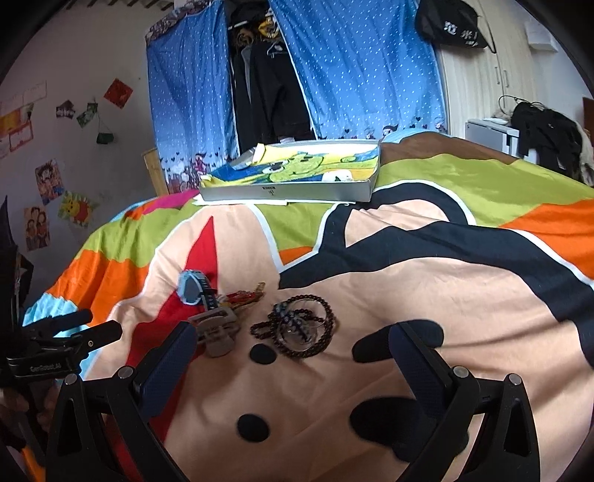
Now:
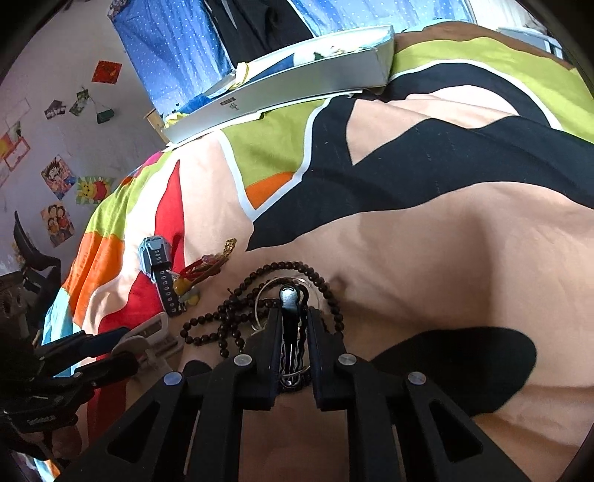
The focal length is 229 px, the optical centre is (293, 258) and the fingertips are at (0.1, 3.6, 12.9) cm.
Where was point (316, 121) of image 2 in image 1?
[328, 219]
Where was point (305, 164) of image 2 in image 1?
[318, 243]
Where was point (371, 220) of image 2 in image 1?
[355, 276]
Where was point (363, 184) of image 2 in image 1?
[352, 258]
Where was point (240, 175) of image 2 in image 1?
[275, 242]
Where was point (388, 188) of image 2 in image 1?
[365, 261]
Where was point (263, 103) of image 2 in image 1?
[292, 196]
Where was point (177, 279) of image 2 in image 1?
[221, 302]
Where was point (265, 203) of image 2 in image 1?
[291, 263]
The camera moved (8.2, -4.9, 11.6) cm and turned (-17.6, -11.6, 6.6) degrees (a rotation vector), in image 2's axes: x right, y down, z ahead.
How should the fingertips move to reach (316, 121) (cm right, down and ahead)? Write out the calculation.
In image 1: (328, 219)
Lens distortion: significant, but it mostly cancels in the depth
Corrected for the turn = (328, 219) rotated by (17.6, 11.6, -6.6) degrees = (375, 128)
Disparity in x = 375 − 316 = 59 px
Pixels from centre = 375 − 293 = 82 px
Depth = (focal length × move right − pixels from centre × move ahead) ÷ disparity = (229 × 8.2 − 82 × 11.6) ÷ 59 = (1877.8 − 951.2) ÷ 59 = 926.6 ÷ 59 = 15.7 cm
Right of the camera ≈ 1.8 cm
Down from the camera ≈ -10.9 cm
Offset = (right, down, depth) − fingertips = (1.8, -10.9, 15.7) − (0.1, 3.6, 12.9) = (1.7, -14.5, 2.8) cm
Between the fingers? no
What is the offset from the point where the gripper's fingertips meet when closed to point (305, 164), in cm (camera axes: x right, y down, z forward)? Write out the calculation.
In image 1: (318, 243)
Lens distortion: small
Corrected for the turn = (318, 243) rotated by (17.6, 11.6, -6.6) degrees = (364, 160)
Disparity in x = 364 − 305 = 59 px
Pixels from centre = 364 − 293 = 71 px
Depth = (focal length × move right − pixels from centre × move ahead) ÷ disparity = (229 × 8.2 − 71 × 11.6) ÷ 59 = (1877.8 − 823.6) ÷ 59 = 1054.2 ÷ 59 = 17.9 cm
Right of the camera ≈ 1.0 cm
Down from the camera ≈ -7.9 cm
Offset = (right, down, depth) − fingertips = (1.0, -7.9, 17.9) − (0.1, 3.6, 12.9) = (0.9, -11.5, 5.0) cm
Between the fingers? no
